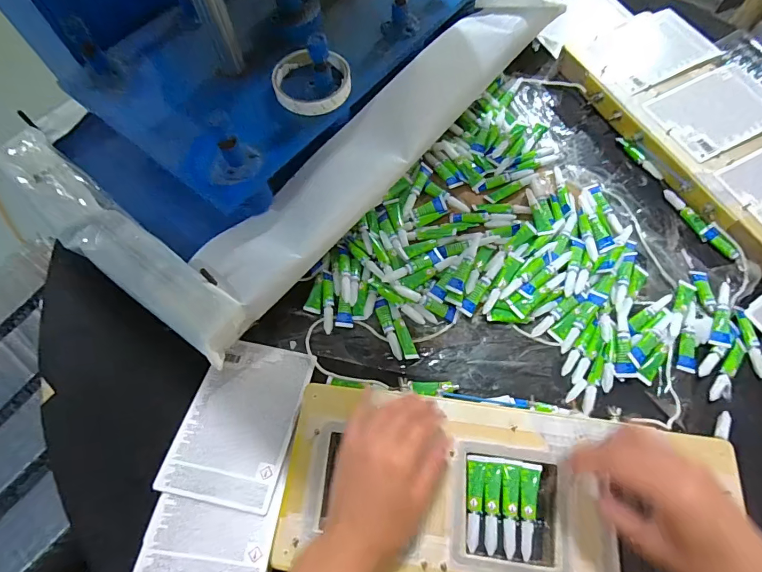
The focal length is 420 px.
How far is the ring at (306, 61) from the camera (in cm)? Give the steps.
Endpoints: (271, 81), (351, 81)
True size ≈ 8.9 cm
Size in the image = 351 − 271 = 80 px
Distance from the camera = focal length × true size ÷ size in the image = 420 × 8.9 ÷ 80 = 46.7 cm
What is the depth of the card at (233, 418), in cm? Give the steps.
Endpoints: (262, 344), (211, 504)
True size ≈ 17.7 cm
Size in the image = √((262 − 211)² + (504 − 344)²) = 168 px
Distance from the camera = focal length × true size ÷ size in the image = 420 × 17.7 ÷ 168 = 44.2 cm
